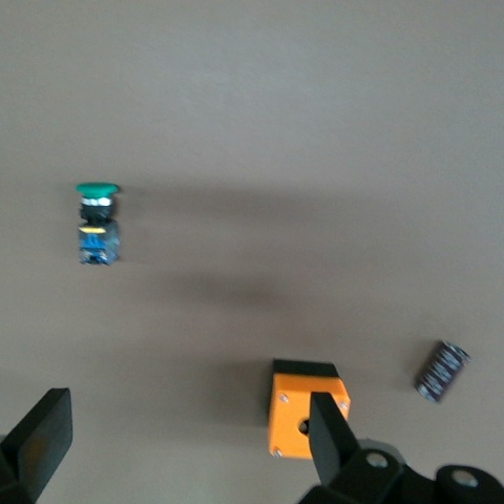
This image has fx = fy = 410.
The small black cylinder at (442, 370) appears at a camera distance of 43.1 centimetres.
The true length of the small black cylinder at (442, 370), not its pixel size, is 6.5 centimetres.
